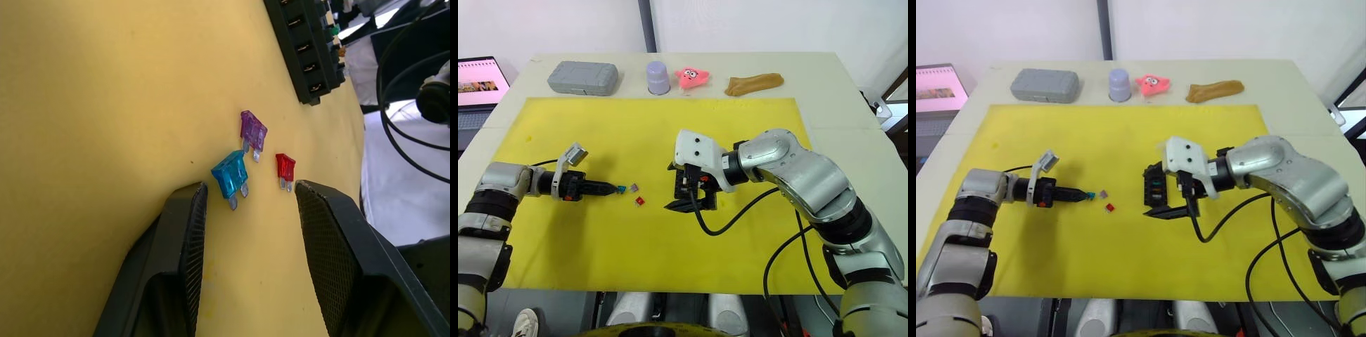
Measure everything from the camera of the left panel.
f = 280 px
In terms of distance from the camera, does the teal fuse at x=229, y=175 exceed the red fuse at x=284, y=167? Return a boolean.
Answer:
False
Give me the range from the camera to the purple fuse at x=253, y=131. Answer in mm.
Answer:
131 mm, roughly.
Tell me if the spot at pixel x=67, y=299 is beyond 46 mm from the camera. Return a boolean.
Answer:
True
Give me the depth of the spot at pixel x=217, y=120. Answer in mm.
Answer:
113 mm.
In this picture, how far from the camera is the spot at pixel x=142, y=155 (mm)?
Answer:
Estimated at 79 mm.
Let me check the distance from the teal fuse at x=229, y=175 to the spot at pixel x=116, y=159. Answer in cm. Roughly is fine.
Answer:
Around 4 cm.
